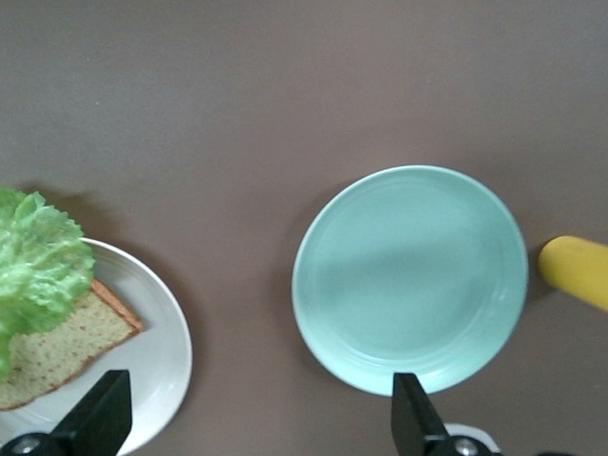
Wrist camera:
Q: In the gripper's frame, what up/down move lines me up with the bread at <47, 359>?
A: 7.3 centimeters down
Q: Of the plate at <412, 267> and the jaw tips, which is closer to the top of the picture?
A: The plate at <412, 267>
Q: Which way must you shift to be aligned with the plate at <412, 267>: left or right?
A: Right
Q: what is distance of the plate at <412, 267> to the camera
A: 38.8 centimeters
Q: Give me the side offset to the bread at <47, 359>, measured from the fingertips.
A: 18.6 centimeters to the left
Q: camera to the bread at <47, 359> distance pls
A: 35.4 centimeters
